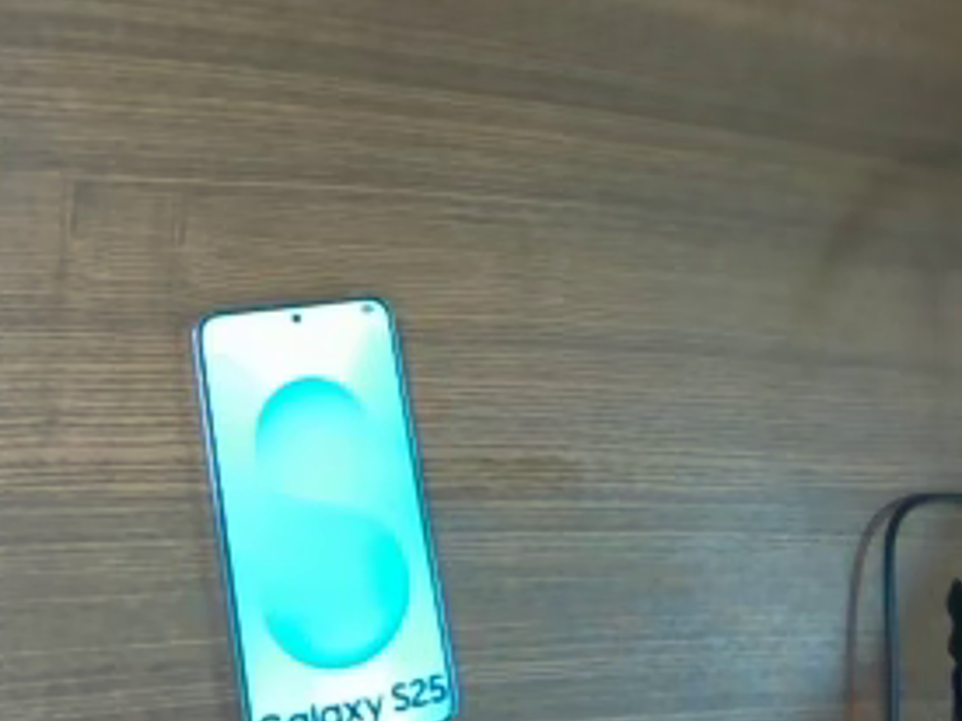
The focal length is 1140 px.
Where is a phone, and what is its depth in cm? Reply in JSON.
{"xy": [348, 670], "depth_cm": 36.4}
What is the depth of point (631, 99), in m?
0.479
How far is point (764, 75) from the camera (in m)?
0.512
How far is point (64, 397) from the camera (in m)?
0.361
